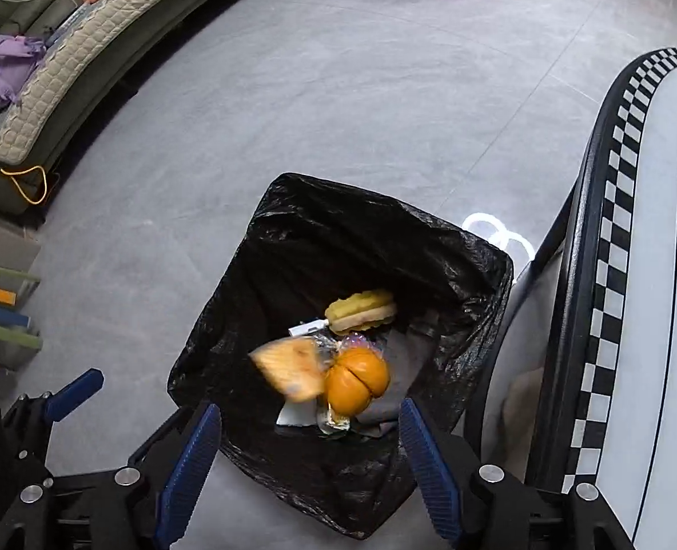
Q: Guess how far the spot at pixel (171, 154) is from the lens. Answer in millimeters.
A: 896
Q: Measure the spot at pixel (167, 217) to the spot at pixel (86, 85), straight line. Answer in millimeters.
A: 754
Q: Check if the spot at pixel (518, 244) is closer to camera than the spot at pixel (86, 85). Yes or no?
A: Yes
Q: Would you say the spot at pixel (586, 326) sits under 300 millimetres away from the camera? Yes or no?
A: Yes
